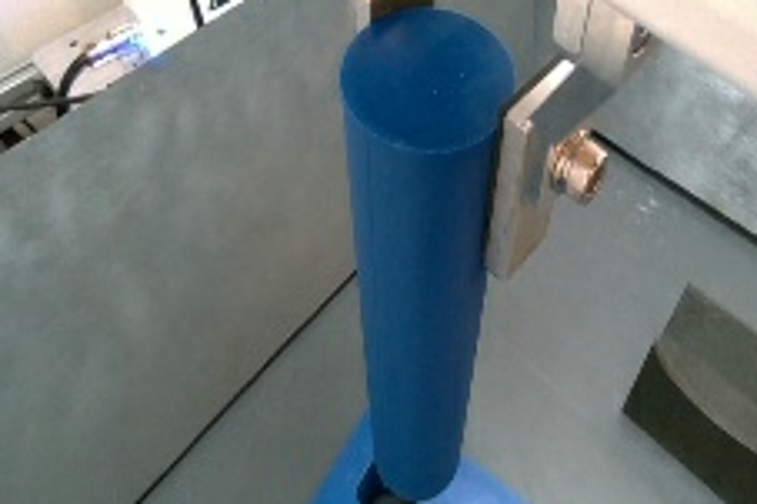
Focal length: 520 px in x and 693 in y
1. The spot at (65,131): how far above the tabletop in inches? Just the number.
6
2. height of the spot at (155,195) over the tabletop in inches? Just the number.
4
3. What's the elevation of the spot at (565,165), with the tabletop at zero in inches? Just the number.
13
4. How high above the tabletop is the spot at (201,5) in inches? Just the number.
4
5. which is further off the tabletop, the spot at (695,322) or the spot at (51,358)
spot at (51,358)
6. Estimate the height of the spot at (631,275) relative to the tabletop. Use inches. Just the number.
0
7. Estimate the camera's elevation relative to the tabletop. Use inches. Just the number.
16
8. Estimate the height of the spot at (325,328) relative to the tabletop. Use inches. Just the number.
0
